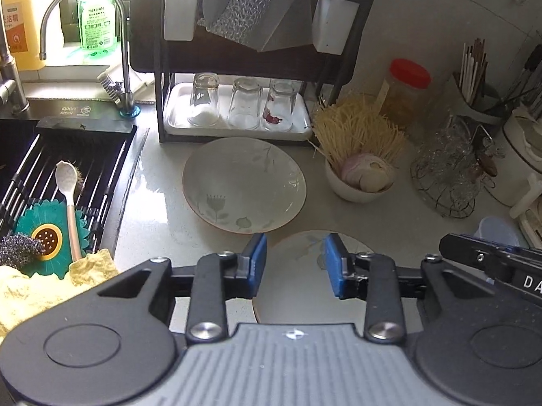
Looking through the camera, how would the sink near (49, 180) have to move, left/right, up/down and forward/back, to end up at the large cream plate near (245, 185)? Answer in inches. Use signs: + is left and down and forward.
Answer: [-16.2, +0.2, +0.7]
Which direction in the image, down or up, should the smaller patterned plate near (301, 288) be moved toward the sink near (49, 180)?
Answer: up
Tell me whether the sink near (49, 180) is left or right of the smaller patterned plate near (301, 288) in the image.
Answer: left
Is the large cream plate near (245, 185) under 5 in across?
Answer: no
